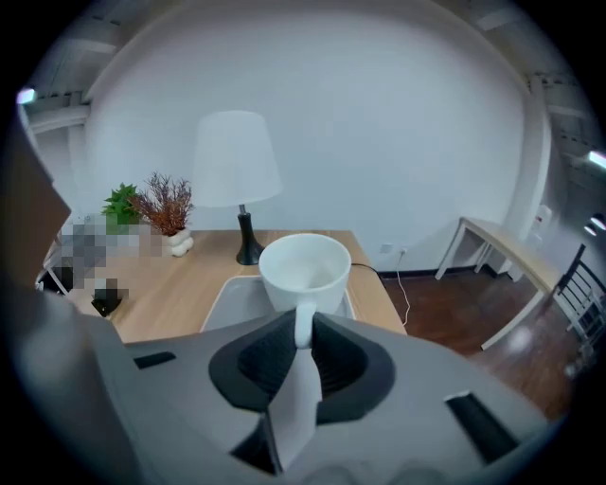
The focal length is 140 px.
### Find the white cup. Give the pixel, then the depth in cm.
(304,272), 14.4 cm

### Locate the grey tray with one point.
(225,300)

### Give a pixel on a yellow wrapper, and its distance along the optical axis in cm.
no yellow wrapper visible

